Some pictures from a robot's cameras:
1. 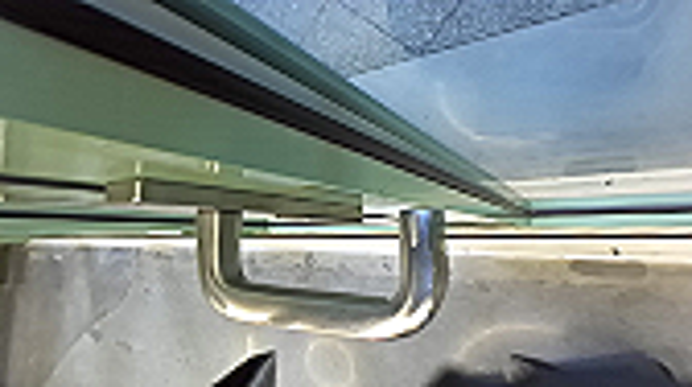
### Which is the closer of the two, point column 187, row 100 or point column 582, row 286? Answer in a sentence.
Point column 187, row 100 is closer to the camera.

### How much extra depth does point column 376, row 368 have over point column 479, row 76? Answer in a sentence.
I'd say 241 mm.

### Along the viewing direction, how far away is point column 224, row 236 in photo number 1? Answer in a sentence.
I'd say 225 mm.

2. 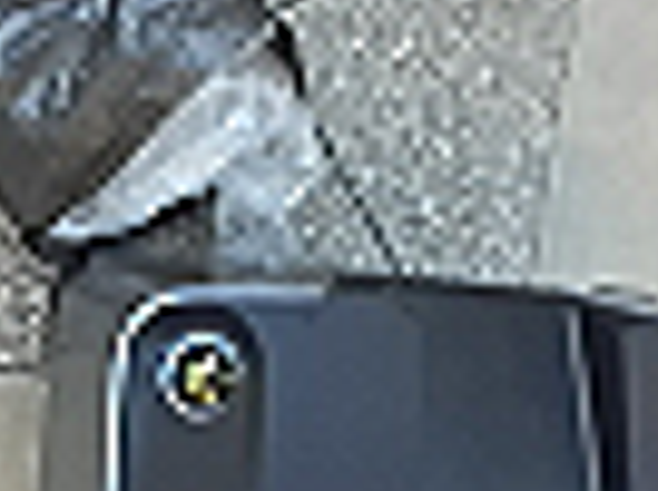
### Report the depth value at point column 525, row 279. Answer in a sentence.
It's about 1082 mm away.

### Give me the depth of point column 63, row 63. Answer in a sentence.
Its depth is about 652 mm.

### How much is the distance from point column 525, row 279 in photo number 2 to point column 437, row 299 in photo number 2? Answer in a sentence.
I'd say 358 mm.

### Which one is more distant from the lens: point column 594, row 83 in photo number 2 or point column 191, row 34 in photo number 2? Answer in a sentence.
It would be point column 594, row 83 in photo number 2.

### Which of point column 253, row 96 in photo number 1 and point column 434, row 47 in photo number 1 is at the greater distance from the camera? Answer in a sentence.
Point column 434, row 47 in photo number 1 is the more distant one.

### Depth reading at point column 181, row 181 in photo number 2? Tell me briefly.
Somewhere near 692 mm.

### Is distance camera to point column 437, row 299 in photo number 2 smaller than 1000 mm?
Yes

